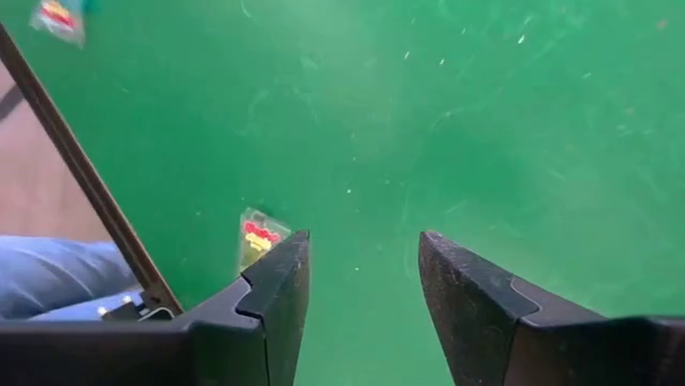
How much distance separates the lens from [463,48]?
0.609ft

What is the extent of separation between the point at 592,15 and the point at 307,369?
0.858ft

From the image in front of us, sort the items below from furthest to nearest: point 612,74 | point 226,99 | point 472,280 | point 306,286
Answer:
point 226,99 → point 612,74 → point 306,286 → point 472,280

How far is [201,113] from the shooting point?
0.766ft

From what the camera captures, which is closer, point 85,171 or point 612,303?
point 612,303

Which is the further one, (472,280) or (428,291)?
(428,291)

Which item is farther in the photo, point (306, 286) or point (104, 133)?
point (104, 133)

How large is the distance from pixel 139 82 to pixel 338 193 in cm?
16.3

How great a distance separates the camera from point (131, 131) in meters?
0.251

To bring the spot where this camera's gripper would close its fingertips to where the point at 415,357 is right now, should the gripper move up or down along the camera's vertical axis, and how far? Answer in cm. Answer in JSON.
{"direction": "down", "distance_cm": 8.4}

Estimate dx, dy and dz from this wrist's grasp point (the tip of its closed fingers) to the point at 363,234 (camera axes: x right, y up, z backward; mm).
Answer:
(3, -8, -104)

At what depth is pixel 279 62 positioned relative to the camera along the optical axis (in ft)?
0.703

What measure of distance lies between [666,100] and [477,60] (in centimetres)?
8.9

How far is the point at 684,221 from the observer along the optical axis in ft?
0.554

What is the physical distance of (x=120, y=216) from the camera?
263 mm

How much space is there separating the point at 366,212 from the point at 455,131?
6.9cm

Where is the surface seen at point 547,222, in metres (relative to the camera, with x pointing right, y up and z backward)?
(0.111, -0.017, -0.185)

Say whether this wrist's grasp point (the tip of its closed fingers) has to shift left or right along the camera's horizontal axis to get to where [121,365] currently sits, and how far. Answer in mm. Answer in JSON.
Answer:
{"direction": "left", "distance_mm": 33}

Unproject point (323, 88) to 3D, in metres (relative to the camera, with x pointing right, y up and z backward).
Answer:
(-0.010, 0.061, -0.209)

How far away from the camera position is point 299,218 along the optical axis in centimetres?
22.4

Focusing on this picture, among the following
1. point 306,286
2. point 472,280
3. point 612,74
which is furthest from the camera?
point 612,74

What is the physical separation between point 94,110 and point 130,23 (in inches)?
2.76

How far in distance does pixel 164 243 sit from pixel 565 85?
27.3 cm

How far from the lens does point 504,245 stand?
192mm

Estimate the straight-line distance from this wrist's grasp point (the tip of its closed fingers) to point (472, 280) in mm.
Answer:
40

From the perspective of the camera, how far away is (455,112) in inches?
7.51

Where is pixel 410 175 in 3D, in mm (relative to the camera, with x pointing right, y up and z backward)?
(40, 9, -201)
